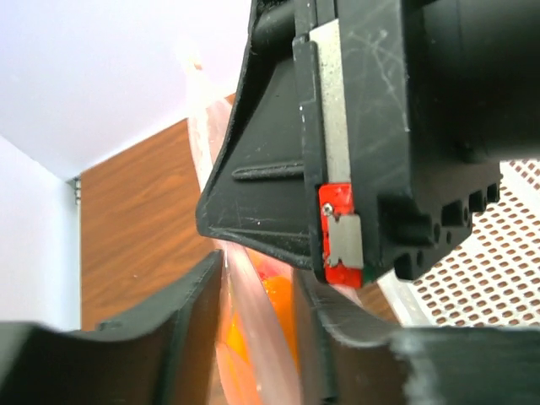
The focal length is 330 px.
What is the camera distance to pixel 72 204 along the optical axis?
67.7cm

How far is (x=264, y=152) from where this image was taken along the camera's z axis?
103 millimetres

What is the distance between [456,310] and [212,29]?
606mm

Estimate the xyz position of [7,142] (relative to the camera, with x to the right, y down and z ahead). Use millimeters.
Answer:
(-507, -119, 614)

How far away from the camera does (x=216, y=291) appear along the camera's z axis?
125mm

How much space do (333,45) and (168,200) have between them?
57.2cm

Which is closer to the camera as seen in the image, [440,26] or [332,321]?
[440,26]

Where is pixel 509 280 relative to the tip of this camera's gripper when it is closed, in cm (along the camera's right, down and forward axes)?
(27.2, 6.1, 21.8)

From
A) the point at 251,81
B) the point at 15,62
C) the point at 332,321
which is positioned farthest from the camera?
the point at 15,62

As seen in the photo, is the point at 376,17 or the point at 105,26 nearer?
the point at 376,17

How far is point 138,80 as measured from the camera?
24.87 inches

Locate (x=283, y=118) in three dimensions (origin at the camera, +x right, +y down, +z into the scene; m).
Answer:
(0.002, -0.025, 0.095)

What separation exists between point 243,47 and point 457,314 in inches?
23.51

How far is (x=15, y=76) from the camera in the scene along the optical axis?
551mm

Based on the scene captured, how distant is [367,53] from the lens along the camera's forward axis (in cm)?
5.1

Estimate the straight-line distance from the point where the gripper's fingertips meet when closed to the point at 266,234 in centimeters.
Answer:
4.5

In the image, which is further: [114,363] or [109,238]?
[109,238]

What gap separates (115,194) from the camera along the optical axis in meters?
0.642

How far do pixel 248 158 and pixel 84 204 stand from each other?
660 mm

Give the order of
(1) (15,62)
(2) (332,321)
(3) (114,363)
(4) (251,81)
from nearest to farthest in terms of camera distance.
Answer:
(3) (114,363), (2) (332,321), (4) (251,81), (1) (15,62)

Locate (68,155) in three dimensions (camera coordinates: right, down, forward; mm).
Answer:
(-435, -104, 685)

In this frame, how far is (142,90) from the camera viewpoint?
2.127 feet

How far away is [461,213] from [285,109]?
2.09 inches

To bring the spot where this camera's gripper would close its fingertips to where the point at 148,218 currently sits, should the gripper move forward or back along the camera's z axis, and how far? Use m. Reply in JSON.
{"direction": "forward", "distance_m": 0.434}

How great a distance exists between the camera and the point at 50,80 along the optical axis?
1.886ft

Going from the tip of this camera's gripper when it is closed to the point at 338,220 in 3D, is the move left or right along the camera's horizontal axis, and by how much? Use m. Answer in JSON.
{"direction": "right", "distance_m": 0.019}

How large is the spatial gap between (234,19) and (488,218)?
0.547m
